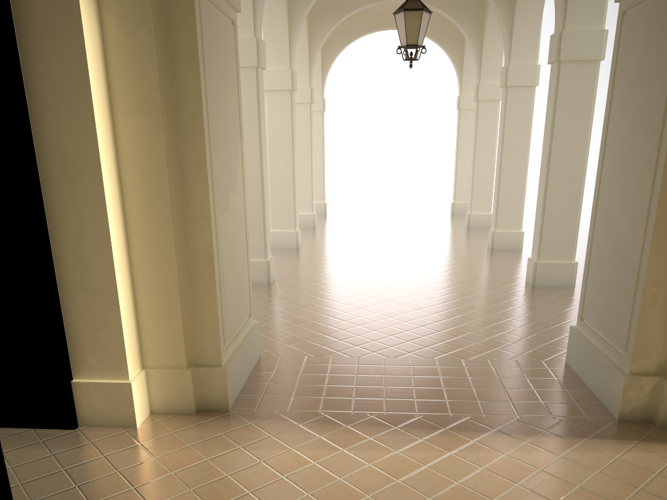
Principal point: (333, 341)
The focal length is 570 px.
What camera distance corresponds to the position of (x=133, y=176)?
4640 millimetres

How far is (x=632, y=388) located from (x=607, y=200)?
6.06 ft

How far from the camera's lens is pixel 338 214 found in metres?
21.1

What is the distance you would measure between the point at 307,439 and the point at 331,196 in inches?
1017

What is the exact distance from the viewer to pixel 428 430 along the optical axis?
491 centimetres

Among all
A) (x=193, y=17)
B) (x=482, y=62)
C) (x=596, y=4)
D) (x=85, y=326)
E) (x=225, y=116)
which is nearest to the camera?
(x=193, y=17)

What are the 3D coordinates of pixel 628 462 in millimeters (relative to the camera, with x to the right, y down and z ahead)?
(2264, 935, 4382)

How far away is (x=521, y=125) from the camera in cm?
1269

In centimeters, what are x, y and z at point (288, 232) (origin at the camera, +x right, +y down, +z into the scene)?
(-109, -262, 1380)

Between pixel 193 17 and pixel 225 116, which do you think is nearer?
pixel 193 17

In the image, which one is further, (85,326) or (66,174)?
(85,326)

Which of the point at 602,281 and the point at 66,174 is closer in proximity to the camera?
the point at 66,174

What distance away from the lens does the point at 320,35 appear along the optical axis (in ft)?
52.1

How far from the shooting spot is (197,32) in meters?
4.37

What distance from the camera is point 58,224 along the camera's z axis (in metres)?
4.51

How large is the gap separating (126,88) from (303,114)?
13.0m

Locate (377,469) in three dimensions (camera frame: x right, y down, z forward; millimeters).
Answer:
(332, 974, 4313)

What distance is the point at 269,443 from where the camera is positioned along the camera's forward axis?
15.4ft

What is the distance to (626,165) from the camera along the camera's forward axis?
16.7ft

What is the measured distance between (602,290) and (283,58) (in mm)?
9809

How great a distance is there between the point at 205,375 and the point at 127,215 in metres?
1.53

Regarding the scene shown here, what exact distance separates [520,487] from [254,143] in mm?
7500

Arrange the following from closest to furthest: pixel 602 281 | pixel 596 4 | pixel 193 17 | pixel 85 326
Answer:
pixel 193 17 < pixel 85 326 < pixel 602 281 < pixel 596 4
